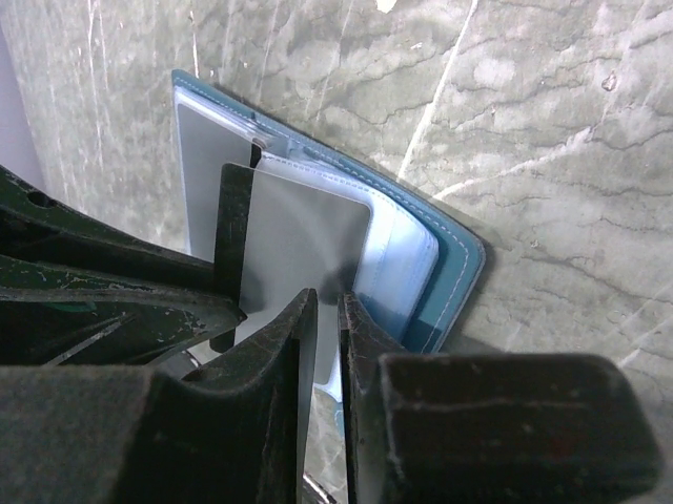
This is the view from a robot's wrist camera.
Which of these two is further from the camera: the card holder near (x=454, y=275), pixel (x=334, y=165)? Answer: Pixel (x=334, y=165).
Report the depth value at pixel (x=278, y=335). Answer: 101 millimetres.
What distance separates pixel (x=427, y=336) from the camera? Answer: 130 millimetres.
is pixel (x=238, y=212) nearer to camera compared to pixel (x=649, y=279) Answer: No.
